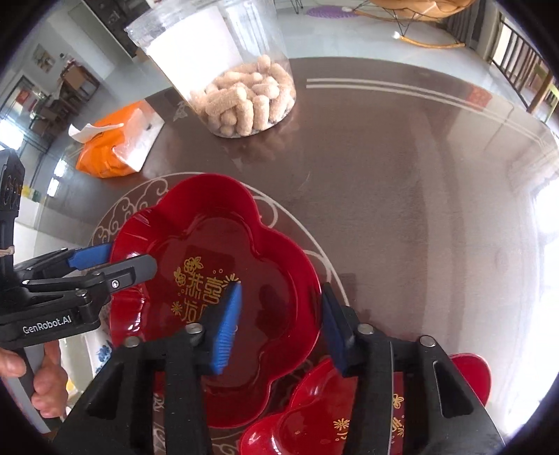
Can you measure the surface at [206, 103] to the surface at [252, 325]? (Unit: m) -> 0.182
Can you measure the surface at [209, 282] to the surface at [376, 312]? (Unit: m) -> 0.116
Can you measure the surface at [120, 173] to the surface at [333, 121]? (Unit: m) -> 0.255
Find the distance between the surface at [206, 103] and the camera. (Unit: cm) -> 15.9
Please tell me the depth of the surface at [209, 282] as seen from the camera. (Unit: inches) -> 5.6
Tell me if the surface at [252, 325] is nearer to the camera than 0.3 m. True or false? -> true
